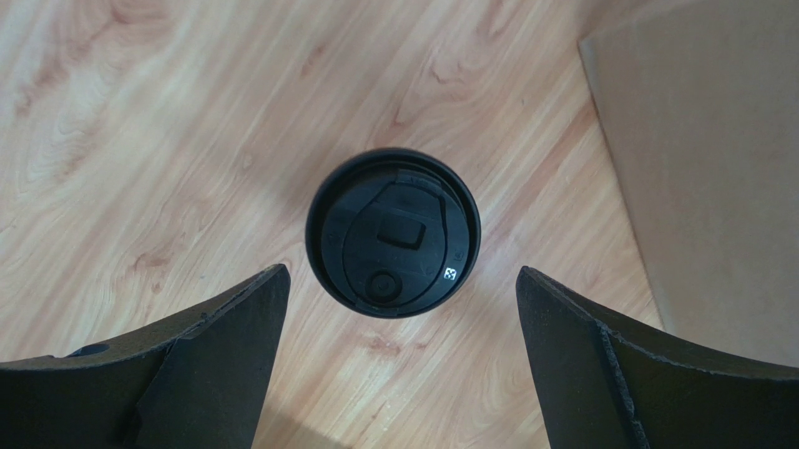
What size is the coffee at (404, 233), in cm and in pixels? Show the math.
Actual span: about 8.7 cm
Edges: (306, 233), (480, 233)
Span in pixels = 480 - 306 = 174 px
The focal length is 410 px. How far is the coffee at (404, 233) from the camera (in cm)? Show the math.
Depth = focal length * actual span / span in pixels = 410 * 8.7 / 174 = 20.5 cm
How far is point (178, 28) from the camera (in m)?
0.25
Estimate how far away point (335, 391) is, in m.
0.33
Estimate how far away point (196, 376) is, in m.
0.08
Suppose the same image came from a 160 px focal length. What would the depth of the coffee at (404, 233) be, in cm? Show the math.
Depth = focal length * actual span / span in pixels = 160 * 8.7 / 174 = 8.0 cm
